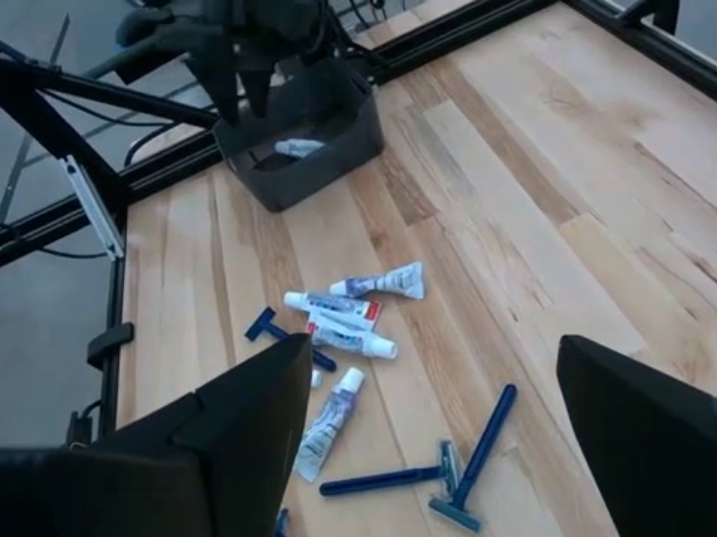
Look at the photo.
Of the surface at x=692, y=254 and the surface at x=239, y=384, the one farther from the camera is the surface at x=692, y=254.
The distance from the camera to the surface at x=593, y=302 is 41.5 centimeters.
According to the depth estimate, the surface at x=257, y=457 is 7.7 centimeters from the camera.
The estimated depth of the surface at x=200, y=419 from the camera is 6.8 centimeters.
